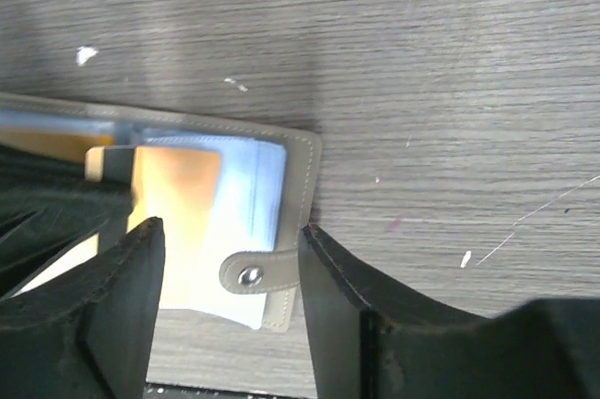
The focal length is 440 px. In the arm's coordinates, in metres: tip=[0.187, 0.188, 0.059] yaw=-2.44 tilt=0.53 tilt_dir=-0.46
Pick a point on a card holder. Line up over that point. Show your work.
Card holder: pixel (256, 272)
Going straight down, the gripper lands at: (254, 187)
Offset right in the picture ≈ 0.006 m
Offset up in the picture ≈ -0.026 m
Picture right, in the arm's axes = (cos(yaw), sin(yaw)) = (cos(-2.44), sin(-2.44)) = (-0.764, -0.645)
Picture up, in the arm's axes = (-sin(yaw), cos(yaw)) = (0.645, -0.764)
Move = offset right × picture right + offset up × picture up = 0.006 × (-0.764, -0.645) + (-0.026) × (0.645, -0.764) = (-0.021, 0.016) m
Goal = tip + move = (0.187, 0.188) + (-0.021, 0.016) = (0.166, 0.204) m
Length of the move = √((-0.021)² + 0.016²) = 0.026 m
Lined up before moving (within 0.02 m)? 0.026 ≥ 0.02, so no
